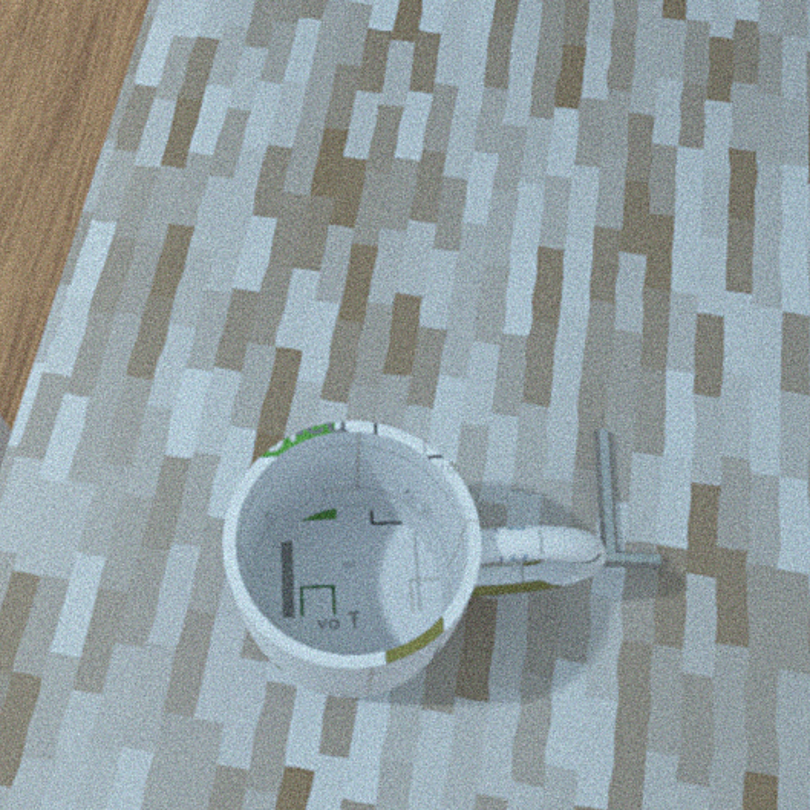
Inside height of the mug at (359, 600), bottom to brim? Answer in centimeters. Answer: 5.8 centimetres
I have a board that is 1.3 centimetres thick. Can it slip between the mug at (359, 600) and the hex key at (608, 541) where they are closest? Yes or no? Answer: yes
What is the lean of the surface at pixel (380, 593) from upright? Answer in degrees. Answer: 90 deg
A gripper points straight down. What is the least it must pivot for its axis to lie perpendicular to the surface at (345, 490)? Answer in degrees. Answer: 85 deg
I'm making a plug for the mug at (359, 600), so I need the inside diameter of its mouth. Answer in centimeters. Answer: 6.6 centimetres
